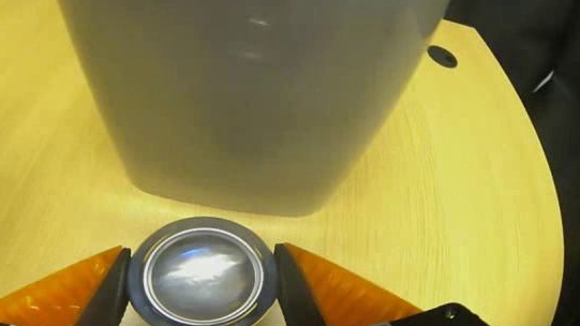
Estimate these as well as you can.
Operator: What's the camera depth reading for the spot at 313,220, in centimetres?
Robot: I'd say 28.2 centimeters.
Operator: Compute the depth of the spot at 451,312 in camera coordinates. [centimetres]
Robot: It's roughly 9.0 centimeters from the lens.
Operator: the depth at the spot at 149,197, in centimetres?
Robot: I'd estimate 25.7 centimeters.
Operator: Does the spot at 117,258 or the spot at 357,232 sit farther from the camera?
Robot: Looks like the spot at 357,232.
